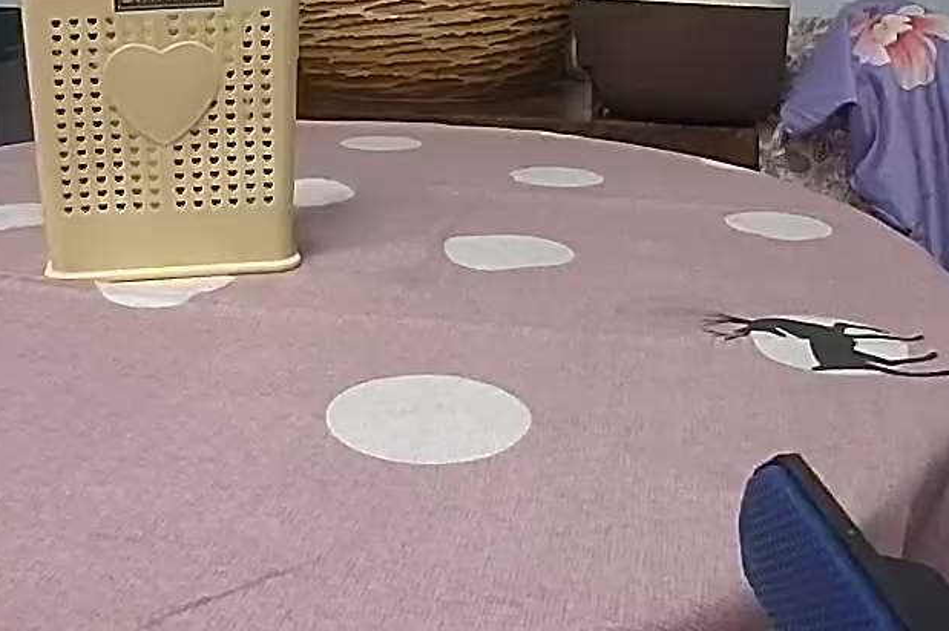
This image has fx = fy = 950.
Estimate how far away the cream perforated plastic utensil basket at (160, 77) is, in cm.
47.3
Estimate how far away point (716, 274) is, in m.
0.47
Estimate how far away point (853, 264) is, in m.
0.48
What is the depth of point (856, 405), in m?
0.31
